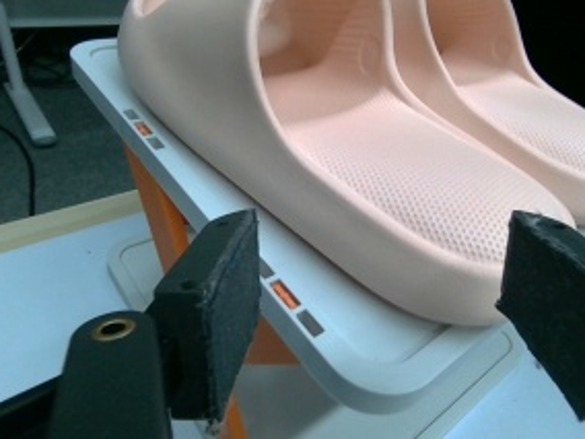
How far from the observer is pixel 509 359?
1.096 feet

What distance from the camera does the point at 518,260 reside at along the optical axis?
0.288 ft

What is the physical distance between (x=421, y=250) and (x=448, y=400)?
218 millimetres

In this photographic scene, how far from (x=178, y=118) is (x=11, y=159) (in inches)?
61.14

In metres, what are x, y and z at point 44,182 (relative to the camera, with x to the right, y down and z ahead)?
(-0.745, -0.113, 1.443)

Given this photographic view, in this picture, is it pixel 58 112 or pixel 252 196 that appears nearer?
pixel 252 196

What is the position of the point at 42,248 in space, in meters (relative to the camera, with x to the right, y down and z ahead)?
(-0.195, 0.023, 0.375)

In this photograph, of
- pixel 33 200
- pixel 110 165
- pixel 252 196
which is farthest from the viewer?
pixel 110 165

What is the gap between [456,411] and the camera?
29.8cm

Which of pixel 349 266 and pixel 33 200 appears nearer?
pixel 349 266

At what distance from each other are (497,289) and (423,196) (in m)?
0.04

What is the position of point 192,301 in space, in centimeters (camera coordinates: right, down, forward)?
(-1.5, 1.3, 7.1)

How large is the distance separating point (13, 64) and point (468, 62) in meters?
1.82

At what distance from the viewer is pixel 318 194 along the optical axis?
151 millimetres

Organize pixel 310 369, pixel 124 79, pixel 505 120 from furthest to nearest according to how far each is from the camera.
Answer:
pixel 124 79, pixel 505 120, pixel 310 369

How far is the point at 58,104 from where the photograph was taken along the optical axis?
1.77 meters

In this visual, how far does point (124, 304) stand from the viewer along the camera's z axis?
34.3 centimetres

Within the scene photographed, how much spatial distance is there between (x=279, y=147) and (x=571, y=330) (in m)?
0.11

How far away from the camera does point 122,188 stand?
1.47m

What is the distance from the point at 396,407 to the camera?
0.13 m

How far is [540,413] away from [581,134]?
224 millimetres

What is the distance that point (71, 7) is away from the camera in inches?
67.83

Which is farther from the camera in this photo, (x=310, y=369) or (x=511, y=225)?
(x=310, y=369)
